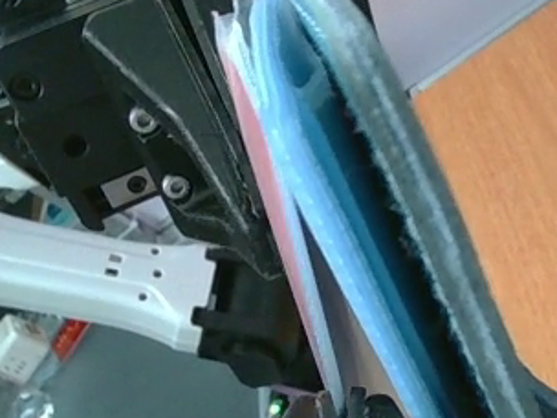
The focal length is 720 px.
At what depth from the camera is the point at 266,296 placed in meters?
0.496

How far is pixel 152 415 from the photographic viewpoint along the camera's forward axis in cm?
73.9

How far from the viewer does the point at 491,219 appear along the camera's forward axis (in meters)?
0.557

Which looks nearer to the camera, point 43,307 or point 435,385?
point 435,385

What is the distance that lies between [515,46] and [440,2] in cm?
10.5

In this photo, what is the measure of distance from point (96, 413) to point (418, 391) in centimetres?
78.5

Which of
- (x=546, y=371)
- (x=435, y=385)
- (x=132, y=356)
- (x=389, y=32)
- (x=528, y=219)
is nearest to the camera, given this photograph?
(x=435, y=385)

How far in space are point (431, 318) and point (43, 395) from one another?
0.886 m

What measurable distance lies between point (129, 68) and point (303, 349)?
39.3 cm

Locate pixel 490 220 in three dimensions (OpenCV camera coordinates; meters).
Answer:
(0.167, 0.009, 0.559)

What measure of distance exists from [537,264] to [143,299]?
10.87 inches

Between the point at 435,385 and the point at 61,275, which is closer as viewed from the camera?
the point at 435,385

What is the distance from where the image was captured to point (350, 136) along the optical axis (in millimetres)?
82

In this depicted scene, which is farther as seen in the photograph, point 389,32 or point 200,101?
point 389,32

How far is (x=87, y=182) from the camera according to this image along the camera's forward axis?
21.0 centimetres

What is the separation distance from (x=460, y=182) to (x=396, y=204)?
0.538m

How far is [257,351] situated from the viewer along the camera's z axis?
1.605 ft

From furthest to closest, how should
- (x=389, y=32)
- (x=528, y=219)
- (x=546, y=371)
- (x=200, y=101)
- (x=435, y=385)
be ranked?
1. (x=389, y=32)
2. (x=528, y=219)
3. (x=546, y=371)
4. (x=200, y=101)
5. (x=435, y=385)

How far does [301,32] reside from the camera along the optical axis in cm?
8.2

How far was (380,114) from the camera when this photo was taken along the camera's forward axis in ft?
0.258

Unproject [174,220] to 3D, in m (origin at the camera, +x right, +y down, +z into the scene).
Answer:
(-0.027, 0.003, 0.196)

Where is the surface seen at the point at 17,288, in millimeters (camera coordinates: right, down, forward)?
(-166, 51, 479)

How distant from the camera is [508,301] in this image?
1.678 feet
